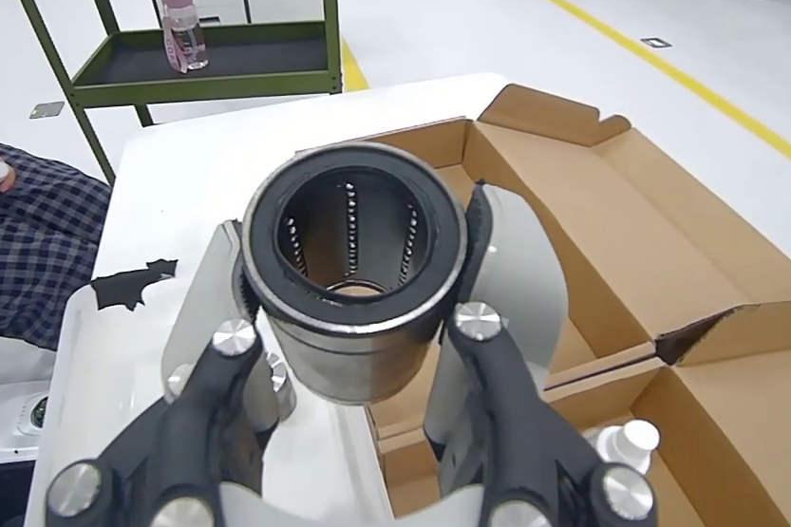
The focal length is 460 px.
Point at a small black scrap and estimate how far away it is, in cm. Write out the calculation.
Pixel: (136, 284)
Opposite edges: (96, 300), (173, 276)
Apparent size = sqrt((173 - 96)^2 + (300 - 276)^2) = 81 px
True size ≈ 6.2 cm
Distance = focal length * true size / apparent size = 460 * 6.2 / 81 = 35.2 cm
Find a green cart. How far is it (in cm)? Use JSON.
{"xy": [137, 43], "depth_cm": 128.4}
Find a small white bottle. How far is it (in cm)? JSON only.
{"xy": [628, 441], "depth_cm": 20.6}
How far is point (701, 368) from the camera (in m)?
0.306
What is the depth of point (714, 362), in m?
0.314
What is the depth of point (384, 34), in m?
2.285
